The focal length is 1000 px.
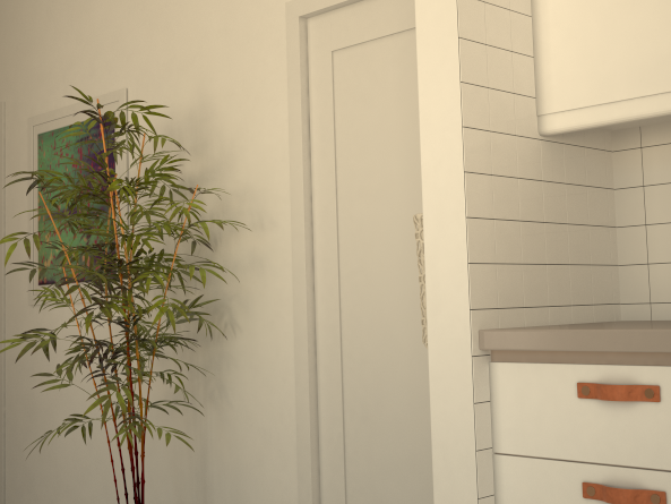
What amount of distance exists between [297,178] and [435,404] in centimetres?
138

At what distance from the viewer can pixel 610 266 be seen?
8.20 feet

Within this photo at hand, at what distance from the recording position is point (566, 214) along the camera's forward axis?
93.5 inches

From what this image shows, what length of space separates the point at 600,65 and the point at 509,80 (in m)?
0.20

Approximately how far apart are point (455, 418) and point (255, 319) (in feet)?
4.94

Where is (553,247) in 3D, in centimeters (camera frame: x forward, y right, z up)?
(233, 51, 1)

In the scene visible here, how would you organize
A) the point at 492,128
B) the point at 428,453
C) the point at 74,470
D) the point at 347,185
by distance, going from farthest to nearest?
the point at 74,470 → the point at 347,185 → the point at 428,453 → the point at 492,128

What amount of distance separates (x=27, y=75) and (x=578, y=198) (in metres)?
3.18

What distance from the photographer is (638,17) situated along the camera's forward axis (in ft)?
6.99

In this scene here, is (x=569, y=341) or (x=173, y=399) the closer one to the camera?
(x=569, y=341)

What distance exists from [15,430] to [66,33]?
1.86m

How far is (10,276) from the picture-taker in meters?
4.80

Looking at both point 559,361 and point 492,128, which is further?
point 492,128

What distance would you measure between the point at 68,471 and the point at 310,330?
5.45 ft

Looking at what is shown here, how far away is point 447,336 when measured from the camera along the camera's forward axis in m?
2.14

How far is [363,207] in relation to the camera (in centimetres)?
321

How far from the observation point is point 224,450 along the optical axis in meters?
3.63

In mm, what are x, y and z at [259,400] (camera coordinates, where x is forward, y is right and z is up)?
(3498, -263, -513)

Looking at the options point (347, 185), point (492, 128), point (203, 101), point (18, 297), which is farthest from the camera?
point (18, 297)

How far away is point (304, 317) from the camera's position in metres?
3.33

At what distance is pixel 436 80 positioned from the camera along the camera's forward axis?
2167mm

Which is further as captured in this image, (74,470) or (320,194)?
(74,470)

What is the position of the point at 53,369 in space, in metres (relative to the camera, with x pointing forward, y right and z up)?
(4.50, -1.26, -0.52)
